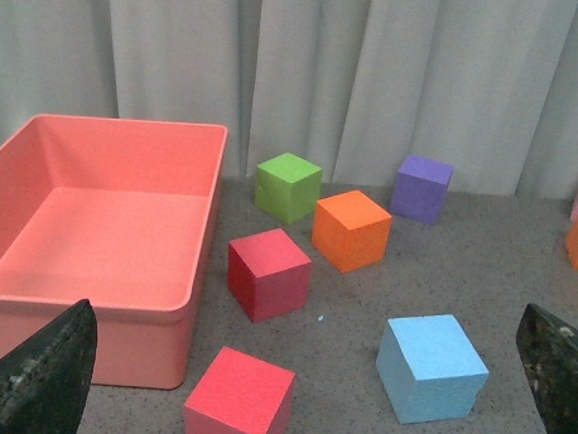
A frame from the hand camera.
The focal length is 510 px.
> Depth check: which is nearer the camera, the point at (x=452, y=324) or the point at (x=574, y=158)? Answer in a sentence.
In the comparison between the point at (x=452, y=324) and the point at (x=574, y=158), the closer to the camera is the point at (x=452, y=324).
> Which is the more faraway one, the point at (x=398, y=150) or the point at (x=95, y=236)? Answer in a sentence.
Seen from the camera, of the point at (x=398, y=150) and the point at (x=95, y=236) the further one is the point at (x=398, y=150).
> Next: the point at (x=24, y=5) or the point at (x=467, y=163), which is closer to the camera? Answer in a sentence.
The nearer to the camera, of the point at (x=24, y=5) and the point at (x=467, y=163), is the point at (x=24, y=5).
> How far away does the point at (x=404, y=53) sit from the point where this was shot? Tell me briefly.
The point at (x=404, y=53) sits 0.648m from the camera.
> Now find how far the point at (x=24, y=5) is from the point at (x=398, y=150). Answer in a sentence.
The 3D distance between the point at (x=398, y=150) and the point at (x=24, y=5) comes to 0.523m.
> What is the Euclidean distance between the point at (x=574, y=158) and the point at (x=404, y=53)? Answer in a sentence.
The 3D distance between the point at (x=574, y=158) and the point at (x=404, y=53) comes to 0.297m.
